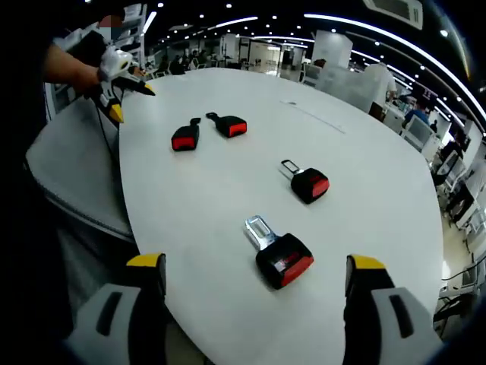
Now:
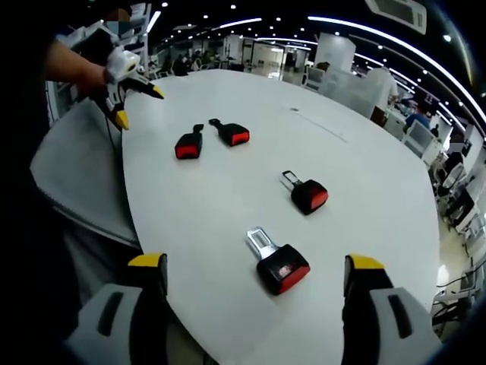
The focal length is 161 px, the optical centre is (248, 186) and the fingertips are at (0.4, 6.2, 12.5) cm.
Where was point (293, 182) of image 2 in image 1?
[292, 171]
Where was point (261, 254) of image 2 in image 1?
[260, 244]
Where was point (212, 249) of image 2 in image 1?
[209, 241]
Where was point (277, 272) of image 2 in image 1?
[278, 264]
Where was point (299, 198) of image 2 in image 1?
[299, 186]
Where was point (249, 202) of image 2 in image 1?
[247, 192]
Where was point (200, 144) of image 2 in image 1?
[197, 136]
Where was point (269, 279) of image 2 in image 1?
[270, 271]
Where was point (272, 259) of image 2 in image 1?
[273, 250]
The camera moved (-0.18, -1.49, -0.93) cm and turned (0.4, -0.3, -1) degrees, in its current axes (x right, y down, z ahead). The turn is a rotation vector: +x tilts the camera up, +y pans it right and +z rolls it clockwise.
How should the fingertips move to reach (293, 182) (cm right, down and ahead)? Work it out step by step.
In image 1: (292, 171)
Lens distortion: small
Without the rotation = (292, 171) rotated by (-0.4, 0.3, 1) degrees = (293, 173)
Shift in y = 173 - 182 = -9 px, too small to triangulate
Estimated depth: about 27.2 cm
Right of the camera: about 7.8 cm
Down from the camera: about -0.6 cm
From the fingertips = (right, down, depth) - fingertips = (7.8, -0.6, 27.2) - (0.4, 6.2, 12.5) = (7.4, -6.8, 14.7) cm
Is that point where the fingertips would close? no
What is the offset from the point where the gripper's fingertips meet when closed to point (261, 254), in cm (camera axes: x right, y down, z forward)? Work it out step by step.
In image 1: (260, 244)
Lens distortion: small
Without the rotation = (260, 244) rotated by (-0.4, 0.3, 1) degrees = (260, 246)
Shift in y = 246 - 254 = -8 px, too small to triangulate
Estimated depth: about 18.3 cm
Right of the camera: about 1.6 cm
Down from the camera: about 8.3 cm
From the fingertips = (right, down, depth) - fingertips = (1.6, 8.3, 18.3) - (0.4, 6.2, 12.5) = (1.2, 2.1, 5.8) cm
Is that point where the fingertips would close? no
